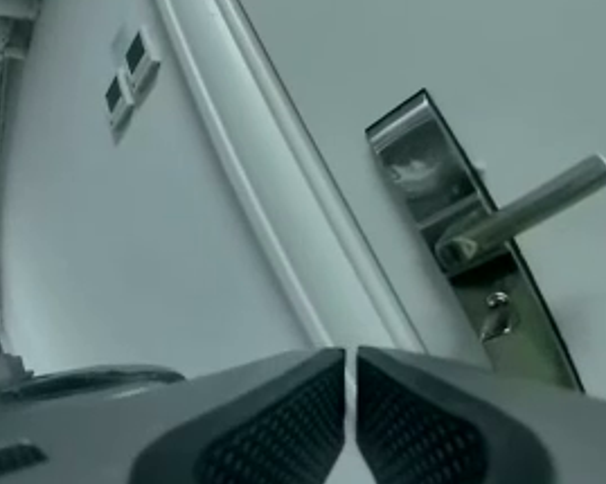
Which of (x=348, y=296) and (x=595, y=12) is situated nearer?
(x=595, y=12)

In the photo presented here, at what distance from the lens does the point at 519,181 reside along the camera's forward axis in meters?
0.237

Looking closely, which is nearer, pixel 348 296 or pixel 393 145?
pixel 393 145

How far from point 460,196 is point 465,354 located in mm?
160

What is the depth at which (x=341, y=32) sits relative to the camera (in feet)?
0.952

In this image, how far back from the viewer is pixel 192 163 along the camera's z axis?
476 millimetres

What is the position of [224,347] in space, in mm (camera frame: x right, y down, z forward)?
(-126, 170, 545)

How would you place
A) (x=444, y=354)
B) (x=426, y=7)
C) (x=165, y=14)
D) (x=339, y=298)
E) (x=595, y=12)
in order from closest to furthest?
(x=595, y=12) → (x=426, y=7) → (x=444, y=354) → (x=339, y=298) → (x=165, y=14)

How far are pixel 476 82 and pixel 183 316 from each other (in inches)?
22.36

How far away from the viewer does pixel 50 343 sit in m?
1.539

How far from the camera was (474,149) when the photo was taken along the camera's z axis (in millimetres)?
252

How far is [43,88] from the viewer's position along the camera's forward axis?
0.883 meters

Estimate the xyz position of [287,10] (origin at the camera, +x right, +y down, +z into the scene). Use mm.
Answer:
(-23, -250, 318)

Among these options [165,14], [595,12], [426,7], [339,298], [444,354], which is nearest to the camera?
[595,12]

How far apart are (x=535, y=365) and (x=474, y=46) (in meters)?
0.288

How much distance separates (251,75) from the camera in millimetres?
366

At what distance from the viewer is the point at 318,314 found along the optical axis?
38.0 cm

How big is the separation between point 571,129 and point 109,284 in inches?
35.58

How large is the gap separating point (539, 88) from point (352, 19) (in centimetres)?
18.5

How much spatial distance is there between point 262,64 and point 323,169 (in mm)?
146

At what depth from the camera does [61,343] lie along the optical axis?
4.389ft

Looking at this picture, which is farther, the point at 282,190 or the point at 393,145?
the point at 282,190

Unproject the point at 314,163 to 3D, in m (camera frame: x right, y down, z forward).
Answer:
(0.011, -0.083, 0.352)
